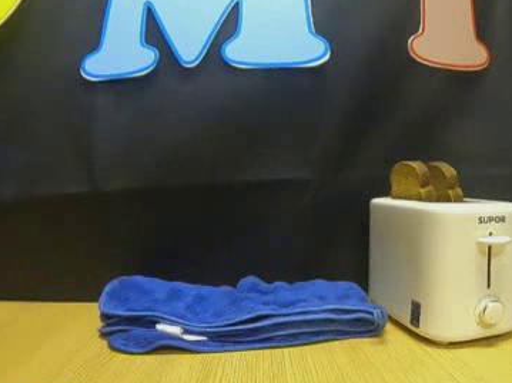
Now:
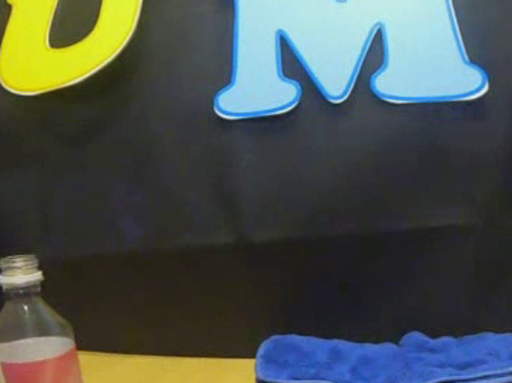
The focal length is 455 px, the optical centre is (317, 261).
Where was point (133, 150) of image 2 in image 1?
[7, 109]
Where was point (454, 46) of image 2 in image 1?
[303, 18]
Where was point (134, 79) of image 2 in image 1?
[17, 44]
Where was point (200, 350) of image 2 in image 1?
[55, 289]
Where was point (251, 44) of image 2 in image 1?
[121, 14]
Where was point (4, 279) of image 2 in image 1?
out of view
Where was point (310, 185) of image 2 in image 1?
[158, 142]
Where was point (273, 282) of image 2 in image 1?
[121, 231]
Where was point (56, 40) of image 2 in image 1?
out of view
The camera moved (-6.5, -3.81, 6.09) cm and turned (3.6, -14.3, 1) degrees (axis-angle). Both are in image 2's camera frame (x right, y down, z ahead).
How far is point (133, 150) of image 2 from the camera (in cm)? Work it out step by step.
Match in image 1: (7, 109)
Lens distortion: too large to triangulate
Estimated depth ≈ 61.6 cm
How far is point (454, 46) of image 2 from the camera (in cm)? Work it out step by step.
Match in image 1: (303, 18)
Lens distortion: too large to triangulate
Estimated depth ≈ 56.3 cm
